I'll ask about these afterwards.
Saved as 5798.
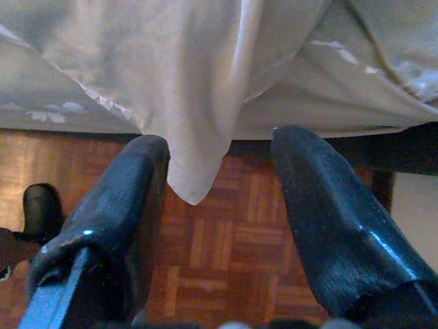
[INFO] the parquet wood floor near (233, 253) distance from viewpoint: 99.8 cm
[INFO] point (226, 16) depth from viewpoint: 14.3 cm
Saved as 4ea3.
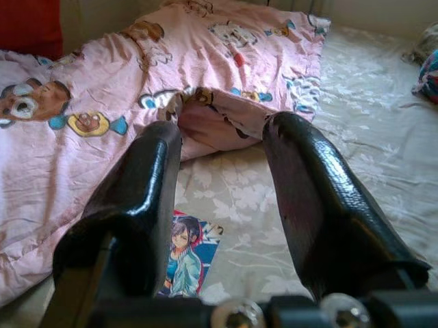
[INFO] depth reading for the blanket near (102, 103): 61.1 cm
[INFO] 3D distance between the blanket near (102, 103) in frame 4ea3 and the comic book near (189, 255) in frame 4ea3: 40.0 cm
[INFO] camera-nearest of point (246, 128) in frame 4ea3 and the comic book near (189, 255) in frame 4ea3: the comic book near (189, 255) in frame 4ea3
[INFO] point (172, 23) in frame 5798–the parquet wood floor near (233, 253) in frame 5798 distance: 94.9 cm
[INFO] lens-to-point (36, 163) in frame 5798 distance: 84.8 cm
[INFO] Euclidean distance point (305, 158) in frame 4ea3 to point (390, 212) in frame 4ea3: 56.8 cm
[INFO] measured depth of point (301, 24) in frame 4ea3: 110.0 cm
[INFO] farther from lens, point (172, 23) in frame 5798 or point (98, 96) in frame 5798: point (98, 96) in frame 5798
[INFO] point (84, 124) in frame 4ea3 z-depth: 52.3 cm
